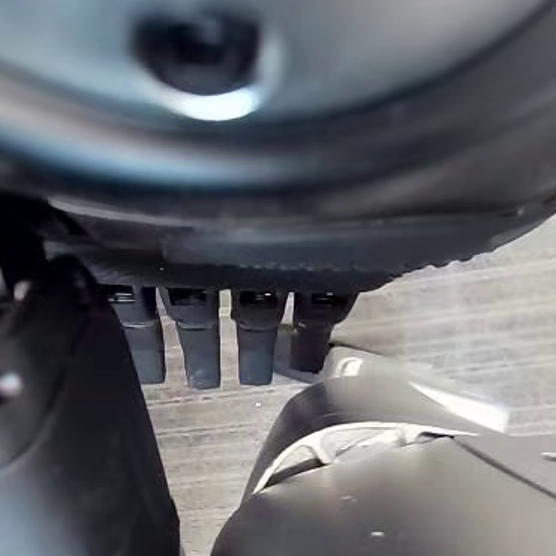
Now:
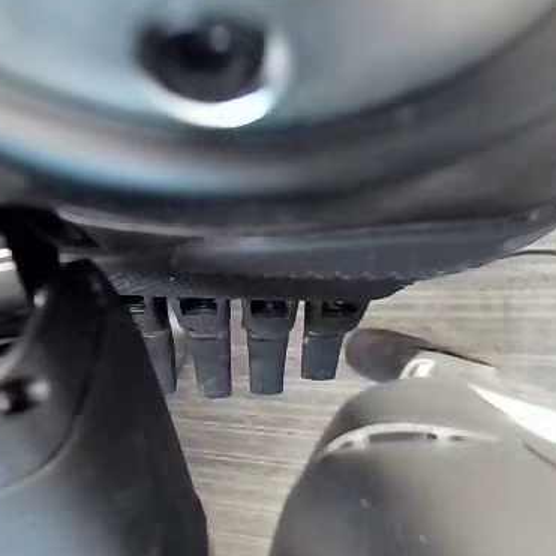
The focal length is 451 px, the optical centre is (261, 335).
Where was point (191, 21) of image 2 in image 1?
moved
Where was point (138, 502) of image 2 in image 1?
on the gripper
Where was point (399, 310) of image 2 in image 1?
hidden
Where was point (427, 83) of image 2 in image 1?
moved
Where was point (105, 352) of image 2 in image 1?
on the gripper
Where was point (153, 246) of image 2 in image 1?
on the gripper
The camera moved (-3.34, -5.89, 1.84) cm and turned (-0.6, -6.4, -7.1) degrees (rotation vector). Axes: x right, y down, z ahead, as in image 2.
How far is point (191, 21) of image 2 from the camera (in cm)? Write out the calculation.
Match in image 1: it moved, so can't triangulate
Estimated depth ≈ 4.3 cm
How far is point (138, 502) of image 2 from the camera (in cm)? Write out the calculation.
Match in image 1: it moves with the camera, so can't triangulate
Estimated depth ≈ 6.2 cm
